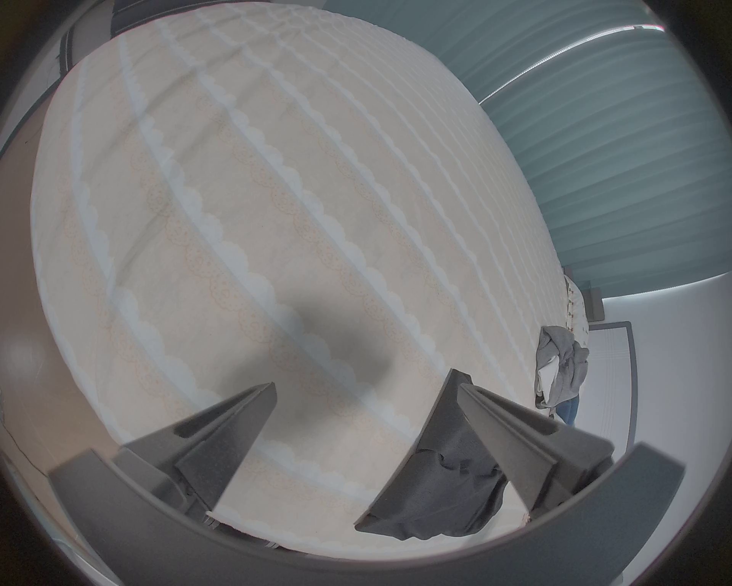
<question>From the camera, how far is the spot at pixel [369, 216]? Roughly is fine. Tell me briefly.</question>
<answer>Depth: 18 cm.</answer>
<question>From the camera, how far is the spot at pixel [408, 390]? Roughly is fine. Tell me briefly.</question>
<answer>Depth: 18 cm.</answer>
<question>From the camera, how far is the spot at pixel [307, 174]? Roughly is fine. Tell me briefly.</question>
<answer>Depth: 16 cm.</answer>
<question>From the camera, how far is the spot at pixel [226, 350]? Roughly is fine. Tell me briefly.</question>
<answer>Depth: 11 cm.</answer>
